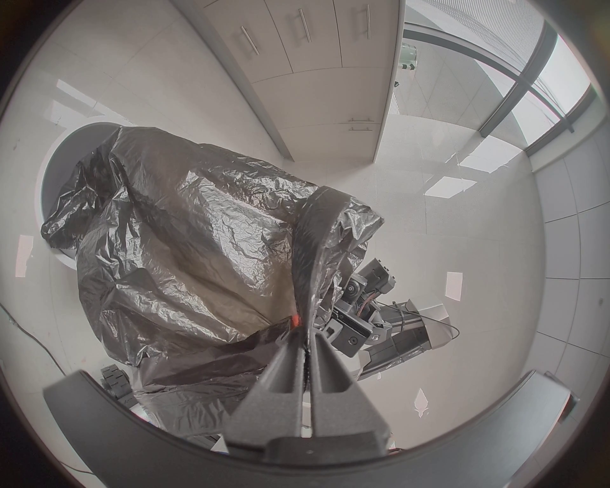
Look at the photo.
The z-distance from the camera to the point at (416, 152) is 1.128 m.
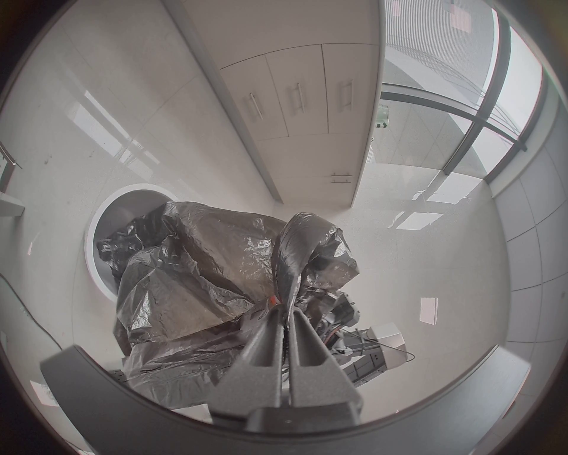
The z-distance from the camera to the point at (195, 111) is 0.523 m.
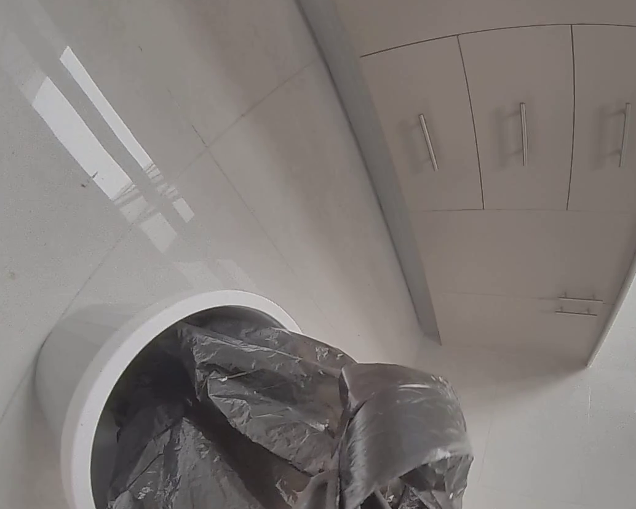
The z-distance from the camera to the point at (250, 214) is 0.572 m.
